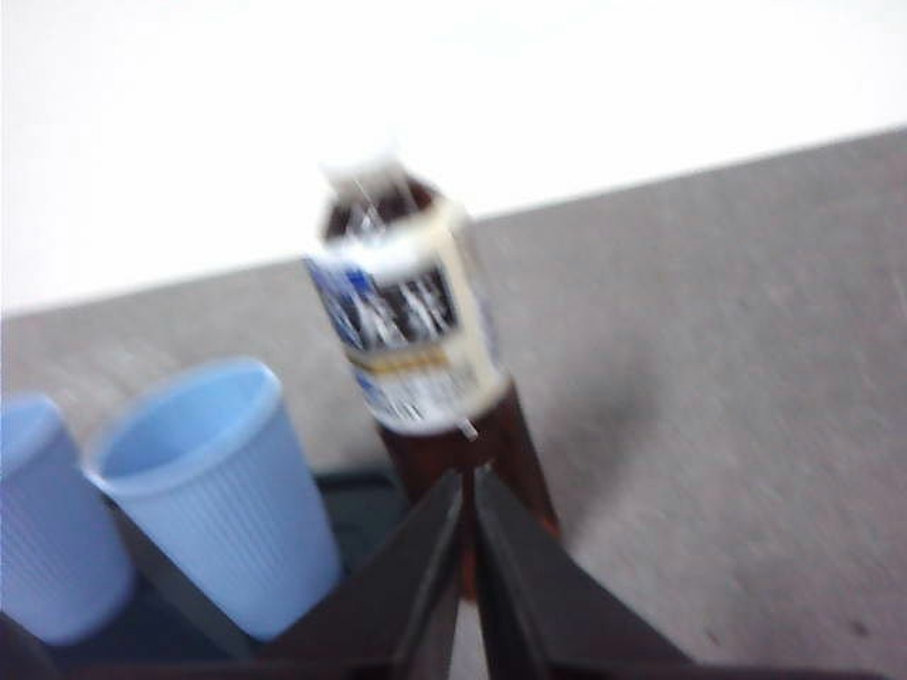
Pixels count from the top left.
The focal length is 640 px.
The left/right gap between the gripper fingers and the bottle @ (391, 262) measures 2.4 cm left.
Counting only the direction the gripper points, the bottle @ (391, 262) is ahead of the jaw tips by 9.1 cm.
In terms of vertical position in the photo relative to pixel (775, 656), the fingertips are further up.
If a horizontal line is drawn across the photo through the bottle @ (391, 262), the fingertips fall below it.
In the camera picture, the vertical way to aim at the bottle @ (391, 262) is up.
